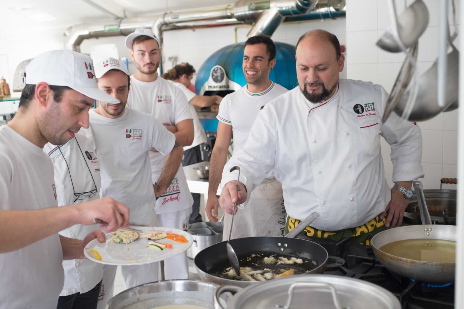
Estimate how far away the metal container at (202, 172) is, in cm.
377.7
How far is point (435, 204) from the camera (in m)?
2.273
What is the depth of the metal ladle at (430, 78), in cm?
80.7
